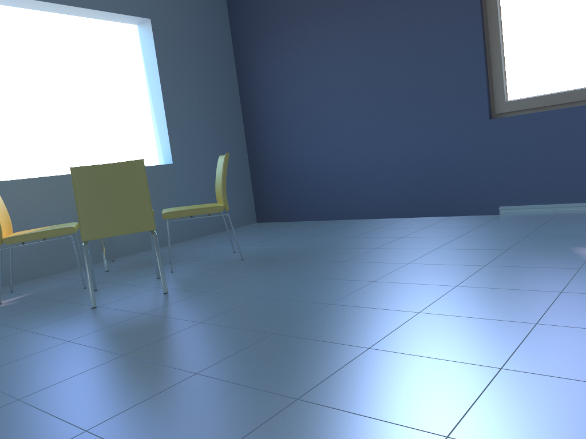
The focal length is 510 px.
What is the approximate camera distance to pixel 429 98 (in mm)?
3987

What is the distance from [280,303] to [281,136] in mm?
3052

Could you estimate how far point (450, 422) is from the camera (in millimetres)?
1075

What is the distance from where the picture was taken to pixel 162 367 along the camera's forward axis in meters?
1.60

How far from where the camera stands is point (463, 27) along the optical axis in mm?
3740

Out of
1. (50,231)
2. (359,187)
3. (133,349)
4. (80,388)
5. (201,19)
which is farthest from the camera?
(201,19)

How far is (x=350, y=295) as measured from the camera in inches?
84.6

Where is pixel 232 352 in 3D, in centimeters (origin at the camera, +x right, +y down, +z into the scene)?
(-20, 43, 165)

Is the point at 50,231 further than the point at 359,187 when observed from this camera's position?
No

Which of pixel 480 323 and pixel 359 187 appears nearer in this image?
pixel 480 323

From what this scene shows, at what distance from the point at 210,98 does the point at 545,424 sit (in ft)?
14.5

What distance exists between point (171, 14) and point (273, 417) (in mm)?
4257

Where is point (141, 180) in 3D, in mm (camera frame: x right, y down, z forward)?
(-763, -195, 2559)

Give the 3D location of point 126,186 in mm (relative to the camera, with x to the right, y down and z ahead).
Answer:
(-832, -164, 2530)

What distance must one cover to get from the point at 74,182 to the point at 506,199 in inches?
116

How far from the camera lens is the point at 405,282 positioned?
2.24m

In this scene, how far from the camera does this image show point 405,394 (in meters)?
1.22

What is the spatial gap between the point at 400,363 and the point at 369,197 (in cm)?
315

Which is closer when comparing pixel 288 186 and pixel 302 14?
pixel 302 14

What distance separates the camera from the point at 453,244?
115 inches

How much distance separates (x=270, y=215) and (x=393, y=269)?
112 inches

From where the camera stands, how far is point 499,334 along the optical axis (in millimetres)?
1516

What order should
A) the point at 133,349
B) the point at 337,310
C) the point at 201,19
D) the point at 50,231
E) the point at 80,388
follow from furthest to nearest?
the point at 201,19 → the point at 50,231 → the point at 337,310 → the point at 133,349 → the point at 80,388
